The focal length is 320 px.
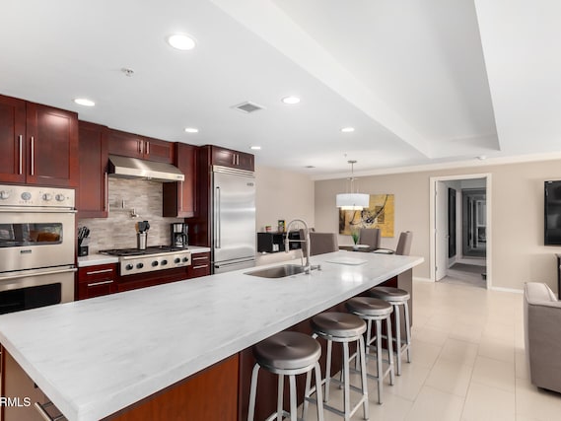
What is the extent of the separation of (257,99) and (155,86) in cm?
82

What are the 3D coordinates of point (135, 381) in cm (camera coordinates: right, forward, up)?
(-40, 86, -47)

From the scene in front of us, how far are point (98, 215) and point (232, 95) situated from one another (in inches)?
82.0

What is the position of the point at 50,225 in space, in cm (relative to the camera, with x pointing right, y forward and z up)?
(-213, 290, -14)

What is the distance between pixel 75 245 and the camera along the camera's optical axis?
306cm

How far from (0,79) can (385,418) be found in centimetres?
364

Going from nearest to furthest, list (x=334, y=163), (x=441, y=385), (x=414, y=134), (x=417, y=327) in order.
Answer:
(x=441, y=385)
(x=417, y=327)
(x=414, y=134)
(x=334, y=163)

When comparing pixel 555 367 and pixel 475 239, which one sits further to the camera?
pixel 475 239

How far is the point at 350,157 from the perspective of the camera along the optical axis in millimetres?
5346

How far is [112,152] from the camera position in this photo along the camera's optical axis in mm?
3644

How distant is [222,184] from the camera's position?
4535 millimetres

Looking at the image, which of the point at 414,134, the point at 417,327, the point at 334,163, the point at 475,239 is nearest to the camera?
the point at 417,327

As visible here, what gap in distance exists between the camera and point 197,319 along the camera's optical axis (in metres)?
1.36

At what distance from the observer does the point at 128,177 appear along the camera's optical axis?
3908 mm

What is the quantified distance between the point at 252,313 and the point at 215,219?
3.09 m

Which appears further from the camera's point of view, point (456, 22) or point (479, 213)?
point (479, 213)

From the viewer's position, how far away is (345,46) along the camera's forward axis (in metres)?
2.37

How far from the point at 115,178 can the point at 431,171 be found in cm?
563

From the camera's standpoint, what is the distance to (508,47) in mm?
1976

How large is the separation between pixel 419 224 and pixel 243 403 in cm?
574

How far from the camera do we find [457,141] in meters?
5.26

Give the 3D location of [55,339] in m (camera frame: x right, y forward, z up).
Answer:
(-0.82, 1.14, -0.47)

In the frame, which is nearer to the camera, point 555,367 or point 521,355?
point 555,367
